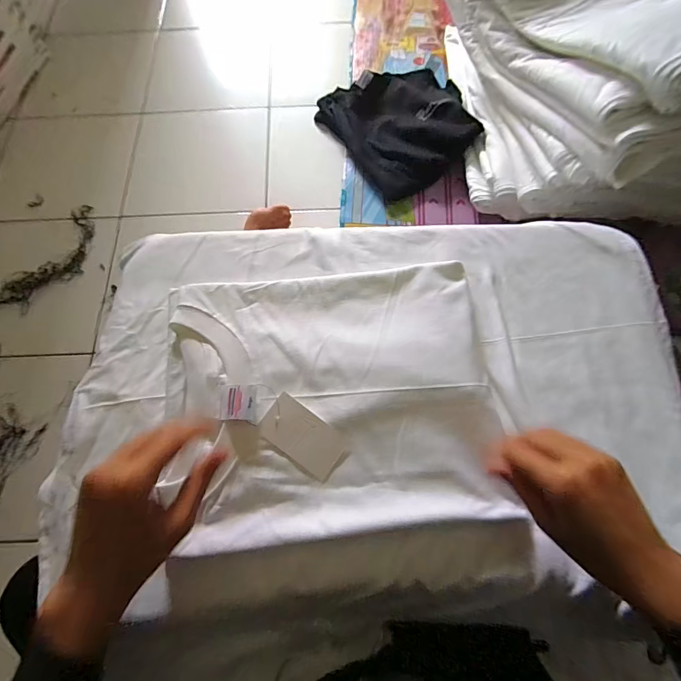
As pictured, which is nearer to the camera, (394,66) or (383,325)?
(383,325)

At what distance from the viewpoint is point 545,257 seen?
48.1 centimetres

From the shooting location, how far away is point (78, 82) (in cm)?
103.3

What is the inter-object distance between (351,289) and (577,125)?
1.502 feet

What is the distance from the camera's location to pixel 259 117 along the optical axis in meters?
1.047

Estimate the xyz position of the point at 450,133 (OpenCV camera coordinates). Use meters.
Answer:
(0.227, -0.429, 0.834)

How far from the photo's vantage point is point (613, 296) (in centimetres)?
46.7

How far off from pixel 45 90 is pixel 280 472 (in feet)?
3.828

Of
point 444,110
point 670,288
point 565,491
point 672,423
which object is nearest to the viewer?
point 565,491

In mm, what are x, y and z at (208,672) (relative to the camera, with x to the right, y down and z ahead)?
(-140, 352, 426)

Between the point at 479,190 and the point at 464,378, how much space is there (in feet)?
1.761

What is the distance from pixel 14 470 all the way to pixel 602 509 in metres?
0.804

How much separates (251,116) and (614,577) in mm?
1147

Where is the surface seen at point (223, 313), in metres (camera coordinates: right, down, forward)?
(-0.123, -0.028, 0.423)

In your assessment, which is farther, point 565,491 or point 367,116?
point 367,116

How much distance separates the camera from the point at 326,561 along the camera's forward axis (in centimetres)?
35.4

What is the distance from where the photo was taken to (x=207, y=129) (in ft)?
3.282

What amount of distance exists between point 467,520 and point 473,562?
0.037m

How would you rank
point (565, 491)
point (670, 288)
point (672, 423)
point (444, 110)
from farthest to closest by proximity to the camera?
point (444, 110) > point (670, 288) > point (672, 423) > point (565, 491)

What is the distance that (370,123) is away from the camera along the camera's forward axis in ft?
2.873

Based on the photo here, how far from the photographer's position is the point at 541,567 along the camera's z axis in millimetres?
360

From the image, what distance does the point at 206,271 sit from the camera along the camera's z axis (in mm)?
468

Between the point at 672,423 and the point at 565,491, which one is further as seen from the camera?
the point at 672,423
